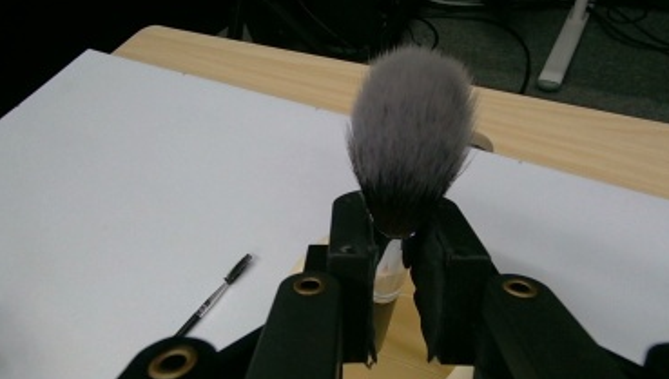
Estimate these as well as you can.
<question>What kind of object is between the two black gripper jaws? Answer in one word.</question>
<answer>Brush</answer>
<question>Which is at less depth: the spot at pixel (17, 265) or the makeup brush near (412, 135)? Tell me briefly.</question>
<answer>It's the makeup brush near (412, 135).</answer>
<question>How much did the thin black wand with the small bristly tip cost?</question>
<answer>The photo doesn't show what the wand cost, so I can't tell.</answer>
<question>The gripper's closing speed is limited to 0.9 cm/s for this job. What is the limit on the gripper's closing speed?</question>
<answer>The gripper's closing speed is limited to 0.9 cm/s.</answer>
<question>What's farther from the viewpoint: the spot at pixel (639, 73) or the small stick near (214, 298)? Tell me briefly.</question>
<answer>The spot at pixel (639, 73) sits farther back.</answer>
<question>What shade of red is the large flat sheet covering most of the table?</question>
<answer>It's white, not red.</answer>
